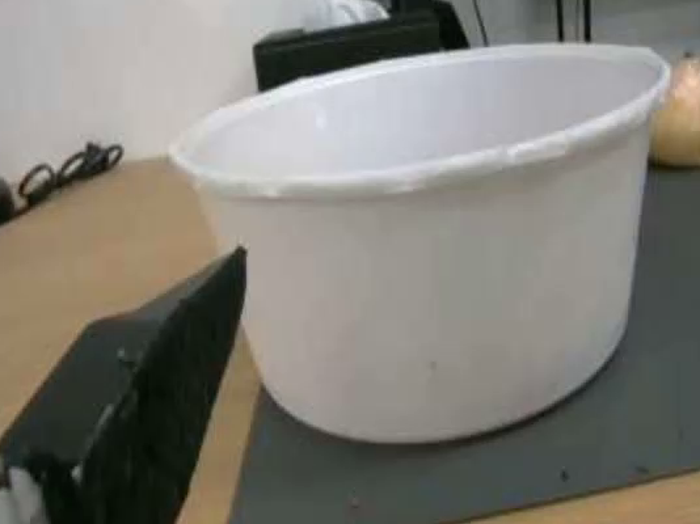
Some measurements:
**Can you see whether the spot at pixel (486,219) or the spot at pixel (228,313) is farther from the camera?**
The spot at pixel (486,219), by depth.

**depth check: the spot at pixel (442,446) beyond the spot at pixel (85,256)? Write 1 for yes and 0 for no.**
0

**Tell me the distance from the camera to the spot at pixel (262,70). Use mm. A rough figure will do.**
691 millimetres.

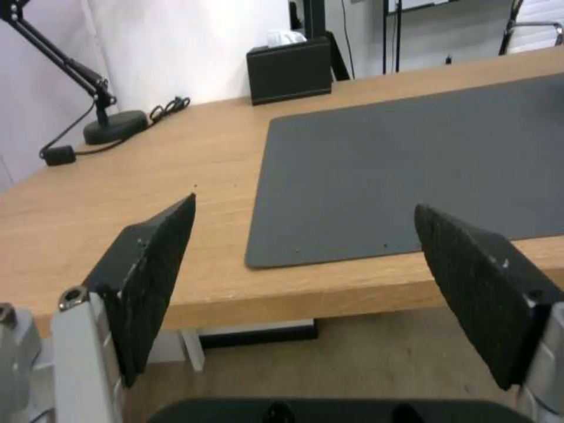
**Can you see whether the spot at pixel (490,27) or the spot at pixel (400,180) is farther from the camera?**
The spot at pixel (490,27), by depth.

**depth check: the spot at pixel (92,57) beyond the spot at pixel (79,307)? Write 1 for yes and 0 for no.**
1

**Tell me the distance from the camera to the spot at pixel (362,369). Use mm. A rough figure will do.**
1039 millimetres.

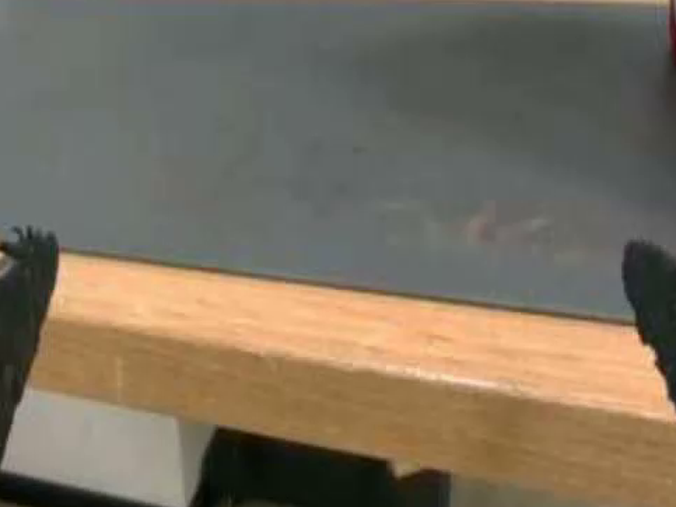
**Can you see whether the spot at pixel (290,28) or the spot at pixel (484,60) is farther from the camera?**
The spot at pixel (290,28), by depth.

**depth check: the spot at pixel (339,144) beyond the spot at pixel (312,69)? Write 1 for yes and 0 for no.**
0

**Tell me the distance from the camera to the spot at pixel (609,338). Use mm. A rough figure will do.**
195 millimetres.

